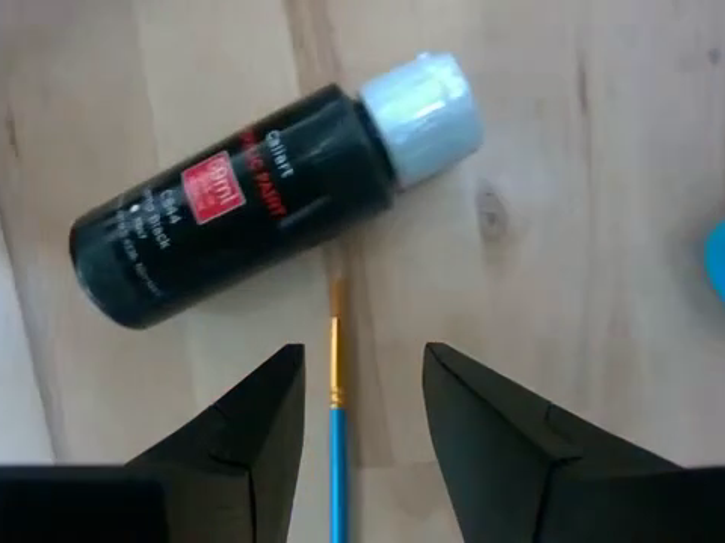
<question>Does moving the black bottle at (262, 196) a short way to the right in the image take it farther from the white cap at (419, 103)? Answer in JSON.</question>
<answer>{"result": "no"}</answer>
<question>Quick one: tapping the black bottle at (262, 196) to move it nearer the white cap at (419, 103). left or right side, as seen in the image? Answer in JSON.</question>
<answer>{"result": "left"}</answer>
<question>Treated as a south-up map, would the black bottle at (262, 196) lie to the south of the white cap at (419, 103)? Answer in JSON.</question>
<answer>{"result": "no"}</answer>
